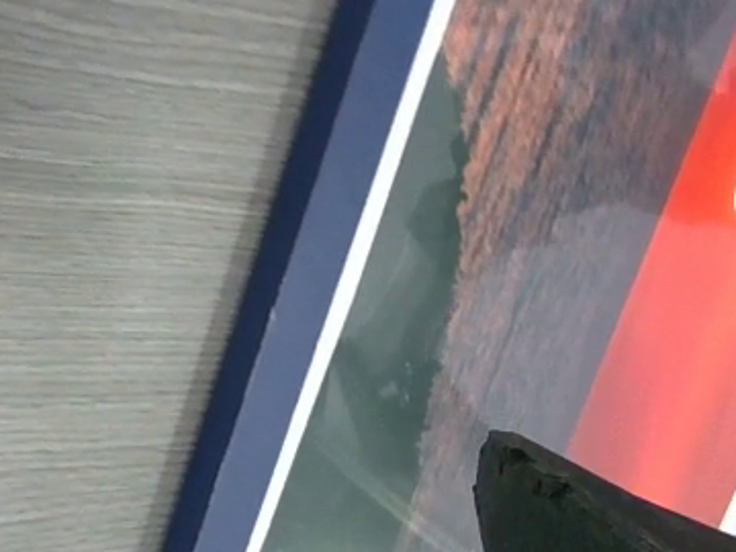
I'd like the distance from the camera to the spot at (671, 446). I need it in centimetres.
Approx. 43.1 centimetres.

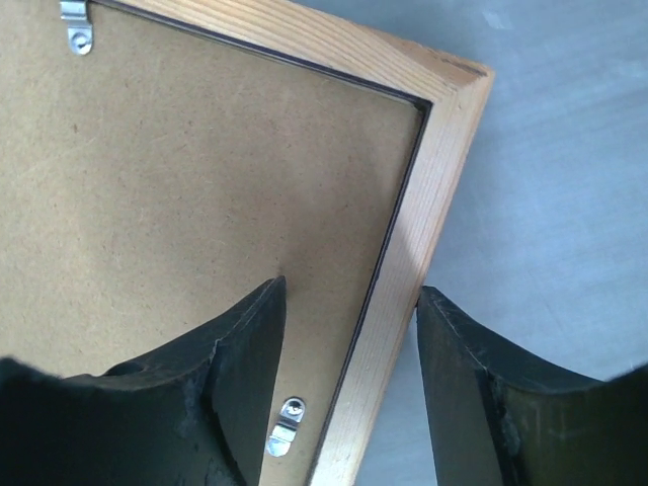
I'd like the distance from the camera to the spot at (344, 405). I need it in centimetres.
Approx. 15.6 centimetres.

